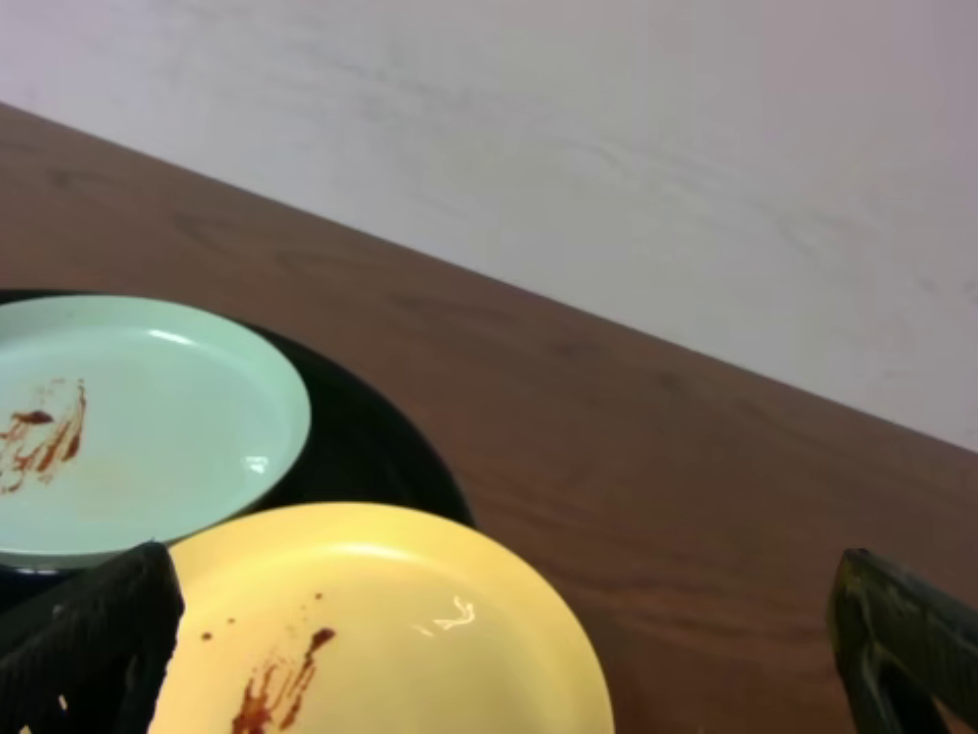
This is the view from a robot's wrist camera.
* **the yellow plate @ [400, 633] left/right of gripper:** Left.
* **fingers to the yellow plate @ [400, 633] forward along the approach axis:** 0.11 meters.
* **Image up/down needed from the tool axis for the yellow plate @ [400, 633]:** Down.
